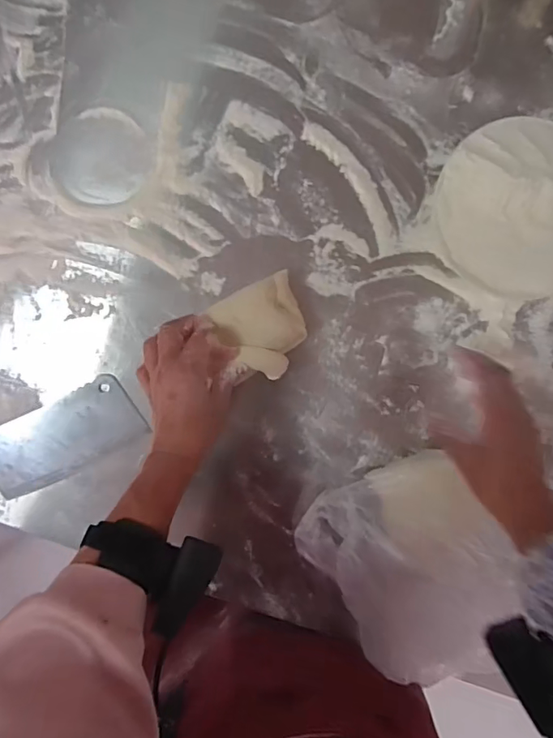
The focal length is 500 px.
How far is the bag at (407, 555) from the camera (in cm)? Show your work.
Opposite edges: (362, 477), (487, 673)
Actual span: about 23.5 cm
Span in the image = sqrt((487 - 362)^2 + (673 - 477)^2) = 232 px
Depth = focal length * actual span / span in the image = 500 * 23.5 / 232 = 50.6 cm
